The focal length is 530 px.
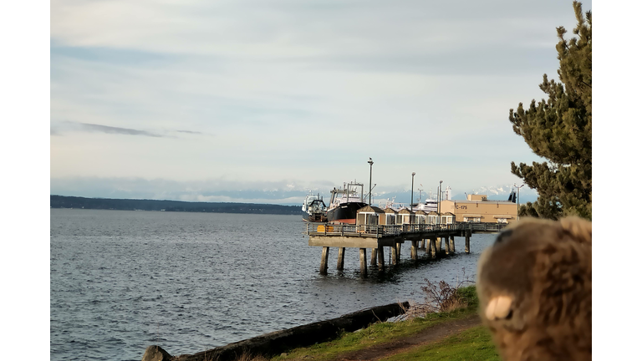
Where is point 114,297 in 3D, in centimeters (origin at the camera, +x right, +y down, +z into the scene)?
(-1197, 679, 3073)

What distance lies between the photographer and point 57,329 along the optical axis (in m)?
22.2

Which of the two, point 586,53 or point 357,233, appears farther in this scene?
point 357,233

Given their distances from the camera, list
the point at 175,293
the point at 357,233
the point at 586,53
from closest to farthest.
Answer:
1. the point at 586,53
2. the point at 175,293
3. the point at 357,233

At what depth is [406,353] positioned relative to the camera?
12.0m

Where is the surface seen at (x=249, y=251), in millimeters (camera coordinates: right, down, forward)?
(-9131, 9131, 67875)

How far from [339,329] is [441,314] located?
359 cm

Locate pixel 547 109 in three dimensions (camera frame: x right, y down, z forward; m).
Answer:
(5.58, -1.76, 13.12)

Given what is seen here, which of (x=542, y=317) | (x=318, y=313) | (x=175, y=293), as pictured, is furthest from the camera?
(x=175, y=293)

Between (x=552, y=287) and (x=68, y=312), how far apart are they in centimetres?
2792

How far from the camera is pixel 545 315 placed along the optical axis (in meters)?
2.35

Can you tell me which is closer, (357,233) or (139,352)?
(139,352)

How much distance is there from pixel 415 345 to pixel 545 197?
4.87m

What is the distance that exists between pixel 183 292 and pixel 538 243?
32.6m

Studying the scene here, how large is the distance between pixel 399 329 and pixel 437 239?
5572 cm

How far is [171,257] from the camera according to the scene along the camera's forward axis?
56.9 m

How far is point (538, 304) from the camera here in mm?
2365

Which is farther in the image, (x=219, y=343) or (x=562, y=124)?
(x=219, y=343)

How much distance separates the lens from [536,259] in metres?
2.35

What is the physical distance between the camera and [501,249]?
2.39m

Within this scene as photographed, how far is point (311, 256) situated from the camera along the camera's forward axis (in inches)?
2445

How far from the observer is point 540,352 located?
2.35 meters

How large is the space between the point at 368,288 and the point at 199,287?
11.2m
